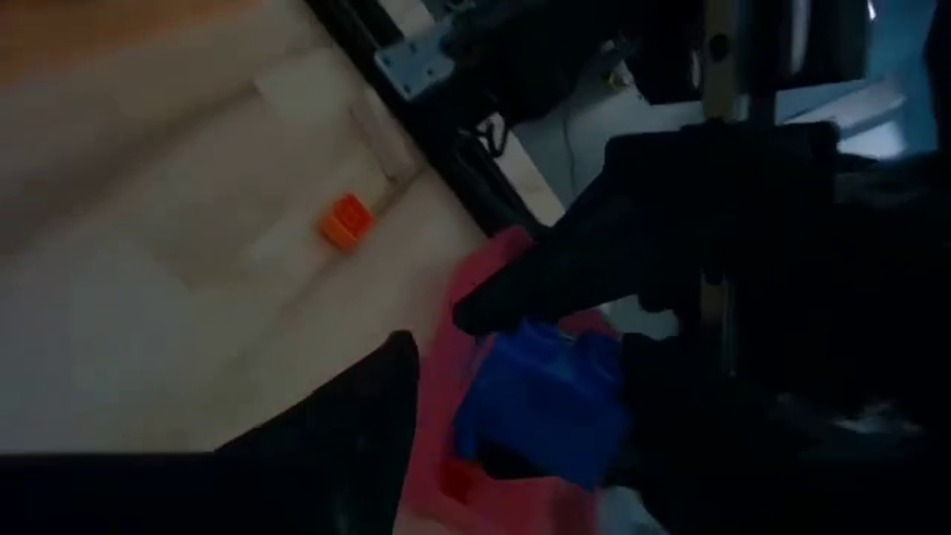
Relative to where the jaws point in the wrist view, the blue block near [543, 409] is 0.8 centimeters down.
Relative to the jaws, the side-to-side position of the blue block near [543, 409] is 0.4 centimeters to the right.
